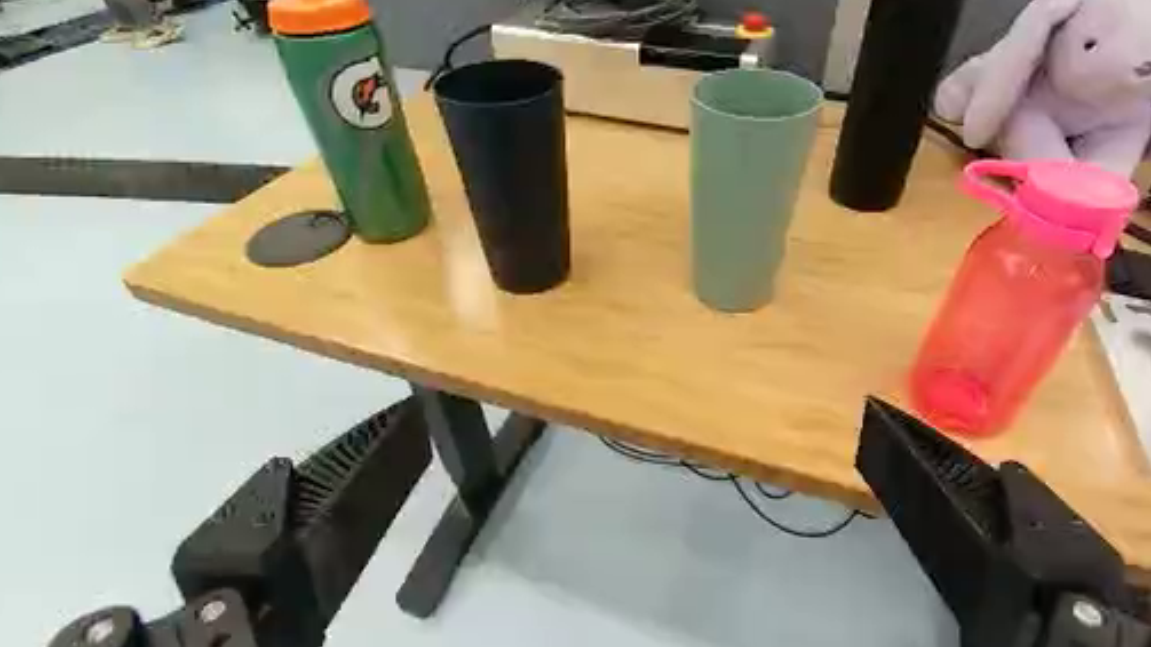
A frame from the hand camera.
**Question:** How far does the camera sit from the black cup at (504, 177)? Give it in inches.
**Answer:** 14.4 in

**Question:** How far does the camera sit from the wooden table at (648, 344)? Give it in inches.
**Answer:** 15.7 in

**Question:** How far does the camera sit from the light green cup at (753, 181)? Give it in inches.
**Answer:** 13.7 in

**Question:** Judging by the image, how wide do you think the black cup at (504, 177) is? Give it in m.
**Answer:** 0.071 m

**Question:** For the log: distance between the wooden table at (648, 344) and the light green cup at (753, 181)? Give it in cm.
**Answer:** 13.8 cm

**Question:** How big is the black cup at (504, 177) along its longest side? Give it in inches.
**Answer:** 6.7 in

